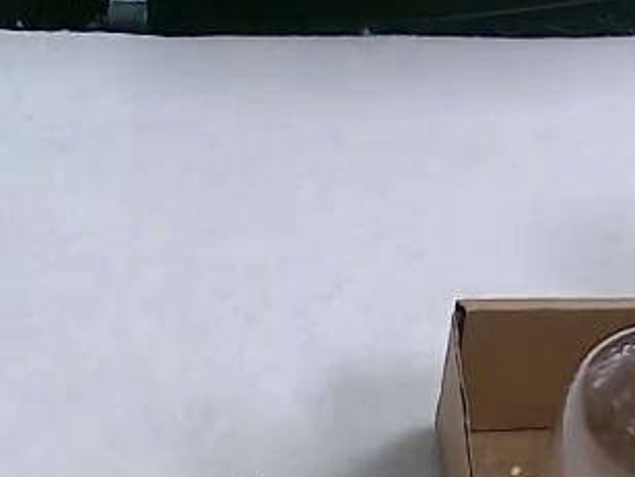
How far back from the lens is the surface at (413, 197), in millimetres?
~371mm
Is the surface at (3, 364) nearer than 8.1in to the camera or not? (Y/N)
N
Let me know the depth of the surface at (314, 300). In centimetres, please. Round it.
~33cm
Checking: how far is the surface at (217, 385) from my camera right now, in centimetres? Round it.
~30cm
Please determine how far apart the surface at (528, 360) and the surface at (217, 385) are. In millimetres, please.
~99mm
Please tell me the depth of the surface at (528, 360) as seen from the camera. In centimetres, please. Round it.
~27cm
